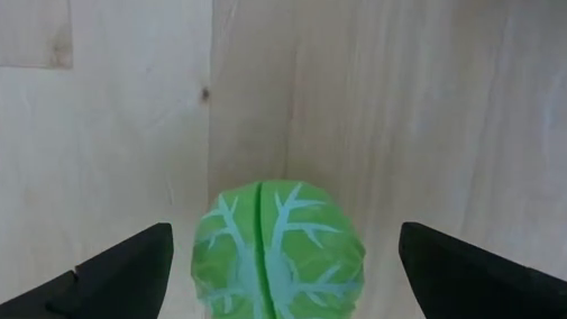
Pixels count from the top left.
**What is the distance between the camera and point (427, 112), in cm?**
Approximately 12.4 cm.

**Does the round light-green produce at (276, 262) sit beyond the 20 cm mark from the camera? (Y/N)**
N.

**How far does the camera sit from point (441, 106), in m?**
Approximately 0.123 m.

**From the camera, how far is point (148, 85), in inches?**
Approximately 4.6 in.

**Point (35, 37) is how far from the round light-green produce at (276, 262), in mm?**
Approximately 105 mm.

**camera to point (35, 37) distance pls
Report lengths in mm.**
Approximately 114 mm.

